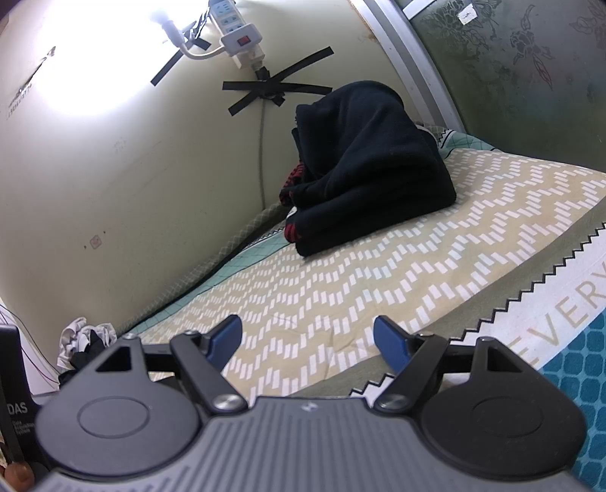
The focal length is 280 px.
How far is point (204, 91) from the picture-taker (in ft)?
1.500

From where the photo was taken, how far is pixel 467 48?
0.922 ft

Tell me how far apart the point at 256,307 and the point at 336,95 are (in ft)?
0.977

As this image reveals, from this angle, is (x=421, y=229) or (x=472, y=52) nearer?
(x=421, y=229)

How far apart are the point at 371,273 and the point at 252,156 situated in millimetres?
391

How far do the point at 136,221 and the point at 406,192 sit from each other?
542mm

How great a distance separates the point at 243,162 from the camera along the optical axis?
51.8 centimetres

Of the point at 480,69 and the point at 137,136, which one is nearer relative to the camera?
the point at 480,69

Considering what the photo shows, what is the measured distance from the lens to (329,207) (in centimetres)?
29.4

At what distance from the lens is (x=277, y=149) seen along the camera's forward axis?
517 mm

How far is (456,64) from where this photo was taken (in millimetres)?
327

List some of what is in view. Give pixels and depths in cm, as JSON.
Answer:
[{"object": "power strip", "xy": [237, 27], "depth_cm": 38.3}]

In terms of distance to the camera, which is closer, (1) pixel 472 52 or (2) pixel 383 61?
(1) pixel 472 52

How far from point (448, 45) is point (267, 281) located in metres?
0.449

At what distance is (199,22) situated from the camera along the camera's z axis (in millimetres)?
386

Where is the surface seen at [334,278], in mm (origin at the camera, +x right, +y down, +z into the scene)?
(22, 24, 250)

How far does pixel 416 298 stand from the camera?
0.553 ft

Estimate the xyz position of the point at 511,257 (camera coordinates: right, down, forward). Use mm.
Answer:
(127, 4, 143)
